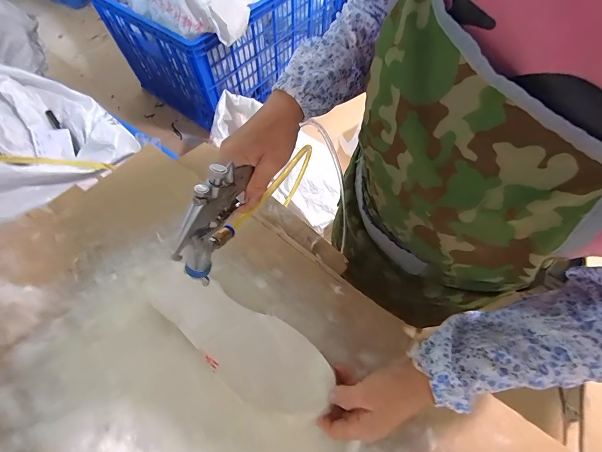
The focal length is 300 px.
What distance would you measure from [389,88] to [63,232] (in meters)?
0.494

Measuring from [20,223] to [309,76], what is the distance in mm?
482

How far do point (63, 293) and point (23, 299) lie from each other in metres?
0.044

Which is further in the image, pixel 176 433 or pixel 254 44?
pixel 254 44

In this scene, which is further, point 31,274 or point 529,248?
point 31,274

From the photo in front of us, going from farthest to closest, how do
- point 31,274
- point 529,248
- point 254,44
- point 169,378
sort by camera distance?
point 254,44 > point 31,274 > point 169,378 > point 529,248

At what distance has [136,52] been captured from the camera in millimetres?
1408

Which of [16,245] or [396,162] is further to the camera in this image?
[16,245]

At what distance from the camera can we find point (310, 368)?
0.349 meters

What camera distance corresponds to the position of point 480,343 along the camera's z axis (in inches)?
11.29

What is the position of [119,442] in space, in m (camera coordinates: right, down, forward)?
(-0.200, 0.238, 0.324)

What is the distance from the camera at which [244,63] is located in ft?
4.309

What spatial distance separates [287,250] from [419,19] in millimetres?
316

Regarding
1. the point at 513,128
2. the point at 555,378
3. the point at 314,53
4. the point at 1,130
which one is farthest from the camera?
the point at 1,130

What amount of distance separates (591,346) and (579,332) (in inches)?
0.50

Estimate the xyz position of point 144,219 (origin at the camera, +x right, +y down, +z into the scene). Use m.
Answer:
(-0.247, -0.010, 0.466)

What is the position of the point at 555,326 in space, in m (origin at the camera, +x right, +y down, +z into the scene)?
(0.227, 0.090, 0.263)

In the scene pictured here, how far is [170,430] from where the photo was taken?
0.331m

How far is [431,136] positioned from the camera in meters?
0.230

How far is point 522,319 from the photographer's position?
0.288m

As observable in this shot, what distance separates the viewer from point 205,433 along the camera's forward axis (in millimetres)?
327

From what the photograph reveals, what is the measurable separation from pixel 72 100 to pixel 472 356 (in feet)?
2.789

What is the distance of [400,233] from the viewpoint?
1.128ft
